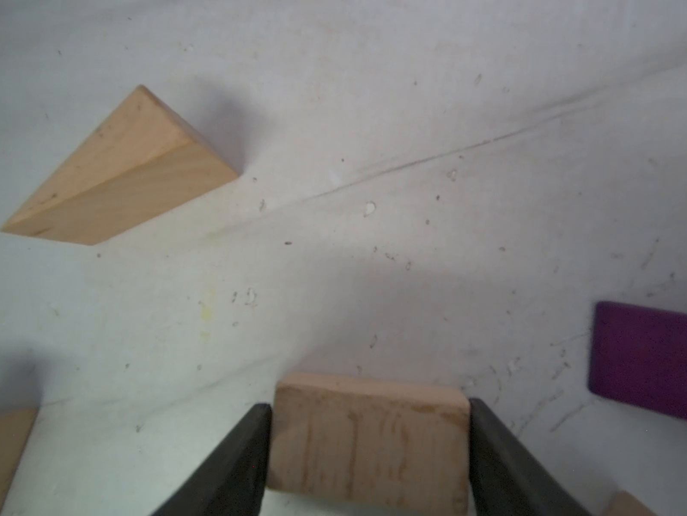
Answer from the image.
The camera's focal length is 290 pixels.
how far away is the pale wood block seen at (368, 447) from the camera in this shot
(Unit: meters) 0.08
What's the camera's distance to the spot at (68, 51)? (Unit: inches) 6
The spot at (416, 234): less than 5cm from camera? Nope
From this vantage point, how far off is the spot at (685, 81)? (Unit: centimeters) 10
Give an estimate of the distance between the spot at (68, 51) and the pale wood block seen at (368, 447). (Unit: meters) 0.20
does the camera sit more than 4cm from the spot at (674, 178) Yep
